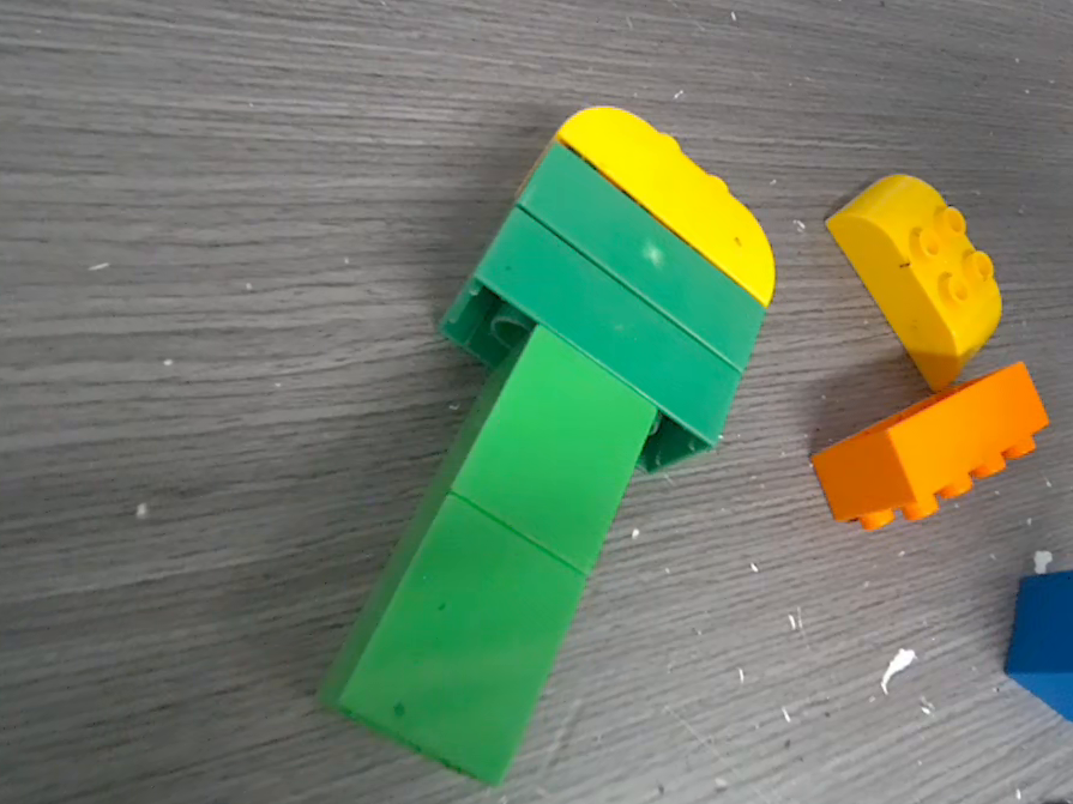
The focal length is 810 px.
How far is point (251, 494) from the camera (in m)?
0.16
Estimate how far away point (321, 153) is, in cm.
18.6
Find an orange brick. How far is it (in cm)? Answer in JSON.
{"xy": [911, 461], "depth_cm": 20.3}
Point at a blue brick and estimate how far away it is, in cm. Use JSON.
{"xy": [1071, 626], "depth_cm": 23.0}
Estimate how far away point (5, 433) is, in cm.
14.5
